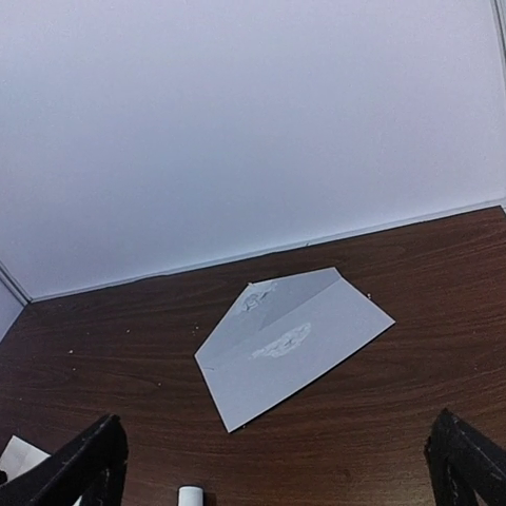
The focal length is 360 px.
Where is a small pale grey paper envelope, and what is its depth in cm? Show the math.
Location: (290, 327)
Endpoints: (207, 382), (352, 285)
Size in pixels = sqrt((352 - 207)^2 + (382 - 285)^2) = 174 px
Actual size: about 21.7 cm
Depth = focal length * actual size / size in pixels = 360 * 21.7 / 174 = 44.9 cm
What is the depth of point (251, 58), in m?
0.426
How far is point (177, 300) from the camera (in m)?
0.572
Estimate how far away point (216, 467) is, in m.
0.314
